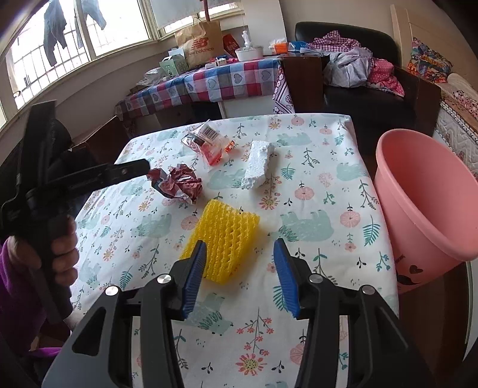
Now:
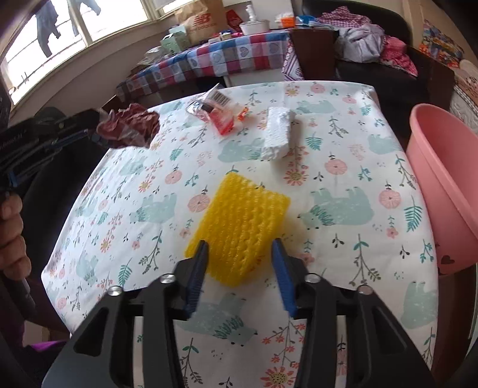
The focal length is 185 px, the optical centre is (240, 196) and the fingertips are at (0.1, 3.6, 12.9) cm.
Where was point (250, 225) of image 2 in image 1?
[230, 239]
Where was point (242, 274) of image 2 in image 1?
[221, 277]
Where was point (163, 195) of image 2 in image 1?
[160, 215]
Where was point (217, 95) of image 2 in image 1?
[208, 130]
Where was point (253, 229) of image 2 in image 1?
[232, 242]
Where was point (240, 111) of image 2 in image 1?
[228, 144]
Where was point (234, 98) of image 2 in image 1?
[223, 131]
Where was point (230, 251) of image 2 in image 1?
[212, 259]
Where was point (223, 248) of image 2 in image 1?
[210, 257]
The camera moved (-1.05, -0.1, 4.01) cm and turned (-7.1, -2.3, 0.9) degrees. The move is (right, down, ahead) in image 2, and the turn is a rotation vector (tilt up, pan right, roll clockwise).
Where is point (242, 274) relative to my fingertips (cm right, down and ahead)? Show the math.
Same point in image 1: (221, 277)
Lens distortion: too large to triangulate
Estimated depth: about 11.7 cm
Right of the camera: about 0.2 cm
Down from the camera: about 5.2 cm
Offset = (right, down, depth) - fingertips = (0.2, 5.2, 11.7) - (0.1, 3.6, 12.9) = (0.1, 1.6, -1.2) cm
Is that point where the fingertips would close? maybe
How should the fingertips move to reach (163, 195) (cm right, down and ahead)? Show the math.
Same point in image 1: (160, 215)
Lens distortion: small
With the camera's turn undone = (160, 215) rotated by (7.1, 2.3, -0.9) degrees = (169, 193)
Disparity in x = 169 - 163 = 6 px, too small to triangulate
Estimated depth: about 19.5 cm
Right of the camera: about -8.7 cm
Down from the camera: about -0.2 cm
Offset = (right, down, depth) - fingertips = (-8.7, -0.2, 19.5) - (0.1, 3.6, 12.9) = (-8.8, -3.8, 6.6) cm
Is that point where the fingertips would close? no
